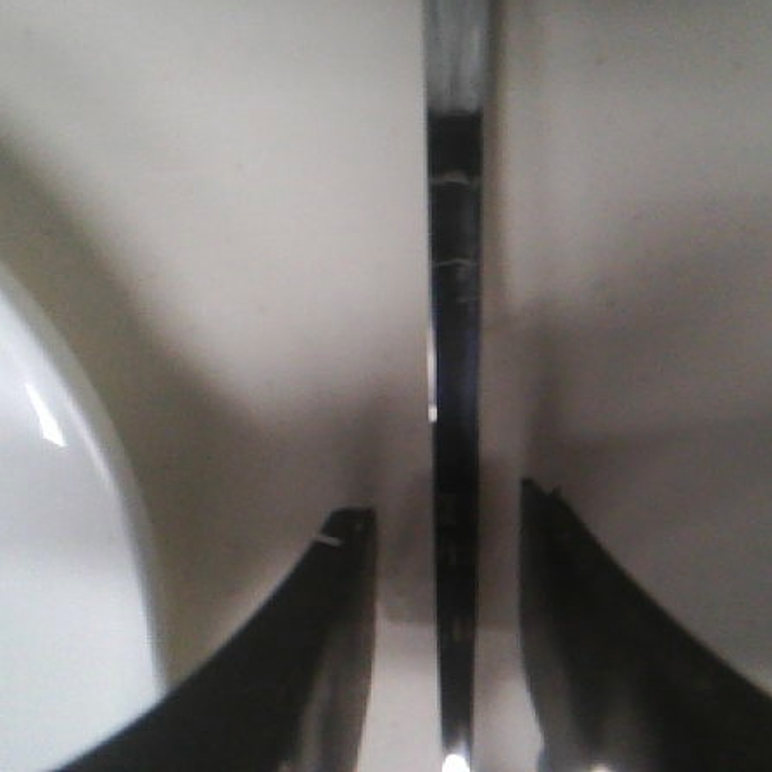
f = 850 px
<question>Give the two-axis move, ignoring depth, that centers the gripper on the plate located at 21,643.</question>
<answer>Shift it 6.8 cm left and 2.1 cm down.</answer>
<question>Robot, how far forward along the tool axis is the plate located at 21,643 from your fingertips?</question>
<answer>1.0 cm.</answer>
